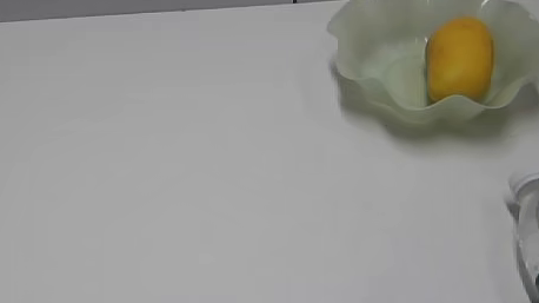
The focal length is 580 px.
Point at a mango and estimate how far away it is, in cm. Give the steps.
Location: (459, 58)
Edge pixels: (426, 61), (493, 58)
Span in pixels = sqrt((493 - 426)^2 + (61 - 58)^2) = 67 px
True span: about 6.0 cm
Depth = focal length * true span / span in pixels = 580 * 6.0 / 67 = 51.9 cm
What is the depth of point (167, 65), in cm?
60.9
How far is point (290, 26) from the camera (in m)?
0.660
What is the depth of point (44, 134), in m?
0.534
